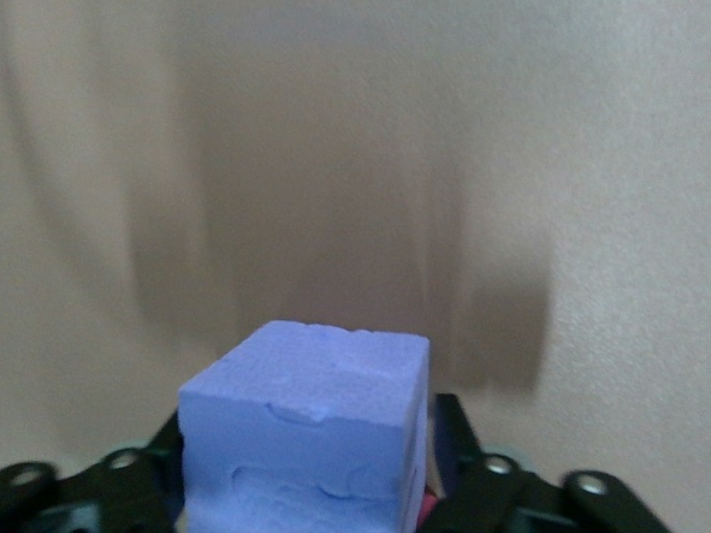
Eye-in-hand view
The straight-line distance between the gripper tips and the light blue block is 2.5 inches.
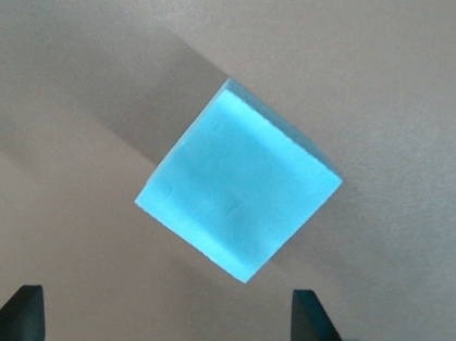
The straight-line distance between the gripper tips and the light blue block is 2.3 inches.
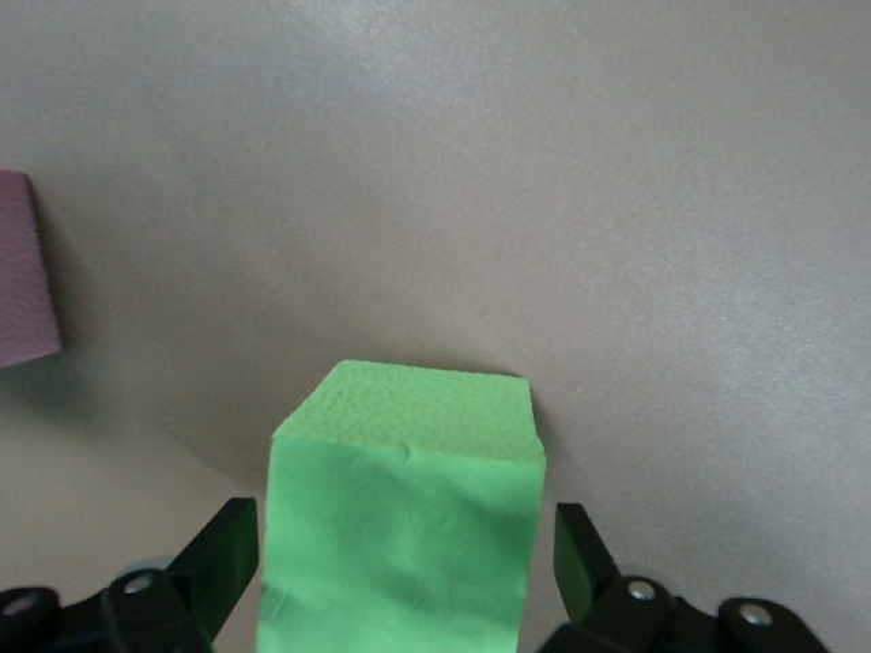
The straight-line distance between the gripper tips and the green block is 2.5 inches.
